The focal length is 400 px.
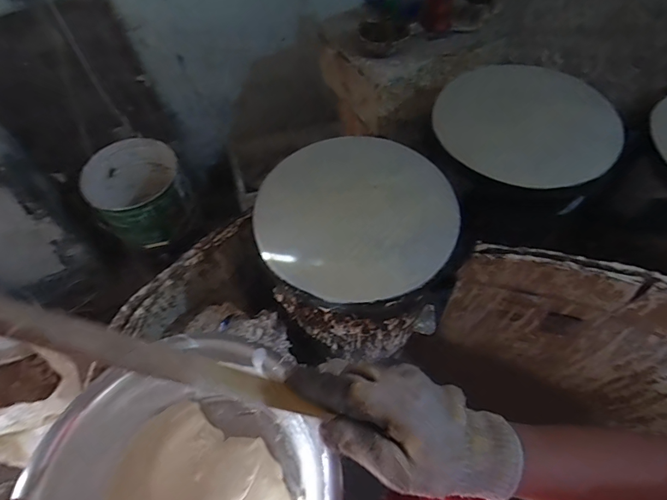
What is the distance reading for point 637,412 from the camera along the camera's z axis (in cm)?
114.0

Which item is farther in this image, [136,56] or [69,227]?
[69,227]

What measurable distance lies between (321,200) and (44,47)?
99.7 cm

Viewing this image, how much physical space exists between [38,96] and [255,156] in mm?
796

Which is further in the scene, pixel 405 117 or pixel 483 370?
pixel 483 370

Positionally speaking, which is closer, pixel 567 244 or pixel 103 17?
pixel 567 244

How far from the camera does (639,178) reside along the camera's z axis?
86.1 cm

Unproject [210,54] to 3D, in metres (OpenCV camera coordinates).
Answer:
(-0.454, -0.722, 1.487)

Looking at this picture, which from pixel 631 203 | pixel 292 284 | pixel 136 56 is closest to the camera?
pixel 292 284

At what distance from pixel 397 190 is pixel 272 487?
61.9cm

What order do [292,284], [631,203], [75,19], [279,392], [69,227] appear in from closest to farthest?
[279,392] < [292,284] < [631,203] < [75,19] < [69,227]

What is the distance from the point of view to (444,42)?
3.865 ft

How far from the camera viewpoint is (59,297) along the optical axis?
5.224ft

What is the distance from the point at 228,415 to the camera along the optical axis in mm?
831

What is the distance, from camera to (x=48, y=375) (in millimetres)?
1079

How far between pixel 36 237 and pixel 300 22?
123.4cm

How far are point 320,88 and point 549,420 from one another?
1.596 m

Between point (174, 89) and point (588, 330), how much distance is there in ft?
5.086

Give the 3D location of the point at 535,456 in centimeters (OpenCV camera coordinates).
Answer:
(15.3, 15.7, 30.6)

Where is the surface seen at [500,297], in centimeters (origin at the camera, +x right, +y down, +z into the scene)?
(44.1, 12.6, 106.0)

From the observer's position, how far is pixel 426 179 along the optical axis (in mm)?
816

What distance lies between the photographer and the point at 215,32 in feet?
4.726

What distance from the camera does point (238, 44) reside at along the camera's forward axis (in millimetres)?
1513
